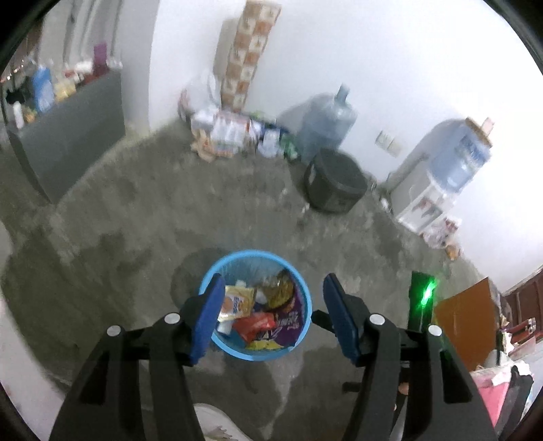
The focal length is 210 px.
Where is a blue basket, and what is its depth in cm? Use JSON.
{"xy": [305, 298], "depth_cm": 46.3}
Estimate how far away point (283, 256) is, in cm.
76.1
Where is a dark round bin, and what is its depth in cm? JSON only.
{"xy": [334, 179], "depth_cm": 80.2}
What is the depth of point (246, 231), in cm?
76.7
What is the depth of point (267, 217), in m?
0.83
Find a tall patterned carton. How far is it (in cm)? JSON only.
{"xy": [249, 54], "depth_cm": 80.9}
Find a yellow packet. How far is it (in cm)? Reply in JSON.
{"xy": [236, 303], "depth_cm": 46.8}
